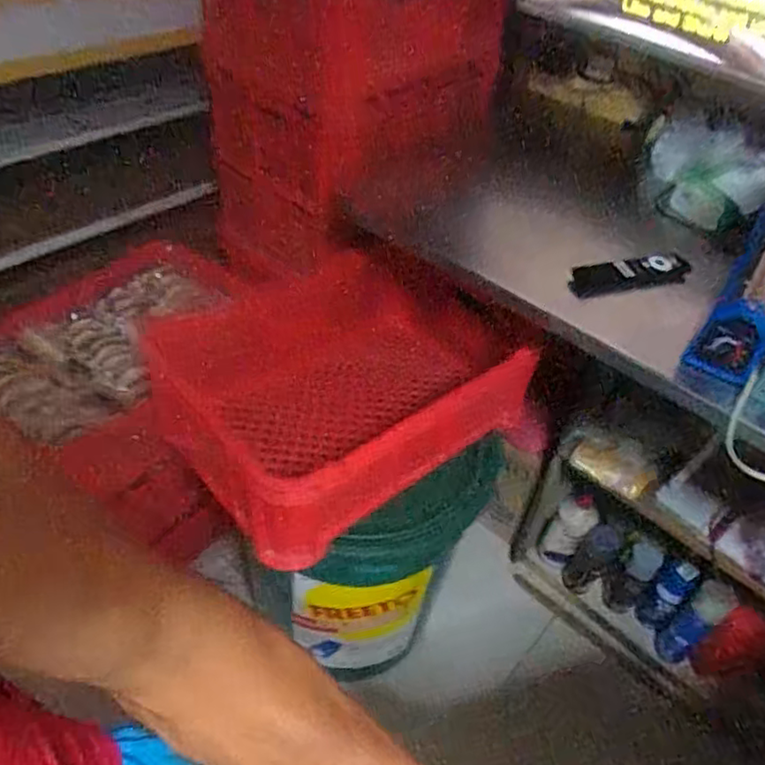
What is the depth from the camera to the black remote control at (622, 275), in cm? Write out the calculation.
Edges: (567, 285), (691, 265)
Physical size across the line of sight ≈ 16.8 cm
Size in pixels = √((691 − 567)² + (285 − 265)²) = 126 px
Focal length ≈ 650 px
Distance from the camera = focal length × physical size / size in pixels = 650 × 16.8 / 126 = 86.7 cm
